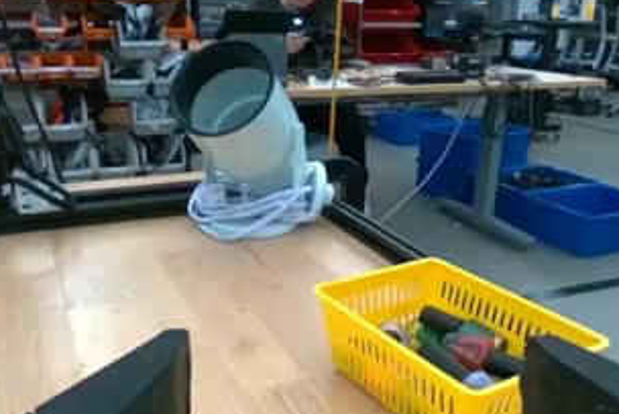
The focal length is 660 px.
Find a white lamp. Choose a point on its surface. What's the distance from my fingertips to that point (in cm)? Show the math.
Where the fingertips would meet: at (350, 356), depth ≈ 10.9 cm
White lamp: at (263, 192), depth ≈ 69.9 cm
Ahead = object depth − fingertip depth = 69.9 − 10.9 = 59.0 cm
Right of the fingertips ≈ -3.5 cm
Down from the fingertips ≈ -7.2 cm
Straight-line distance = √(ahead² + right² + down²) = √(59.0² + (-3.5)² + (-7.2)²) = 59.5 cm
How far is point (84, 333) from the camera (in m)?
0.492
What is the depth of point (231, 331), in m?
0.497
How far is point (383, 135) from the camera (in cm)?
386.1
